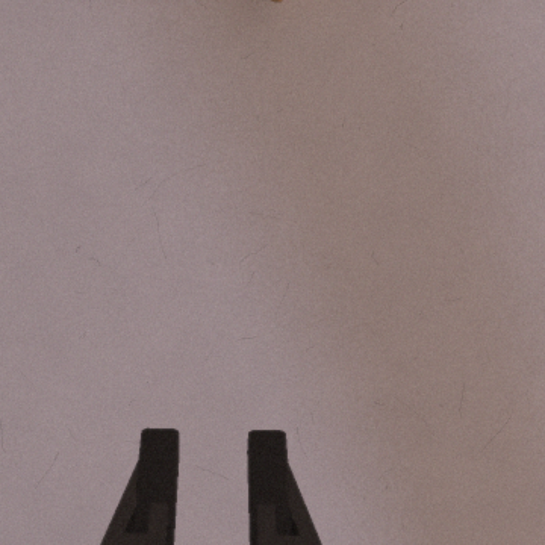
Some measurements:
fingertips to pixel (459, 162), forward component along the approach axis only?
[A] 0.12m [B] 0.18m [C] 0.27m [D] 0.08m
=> B
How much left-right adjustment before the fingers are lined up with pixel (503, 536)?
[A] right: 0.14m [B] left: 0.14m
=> A
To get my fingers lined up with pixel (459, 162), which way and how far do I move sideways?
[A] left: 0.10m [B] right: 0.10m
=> B
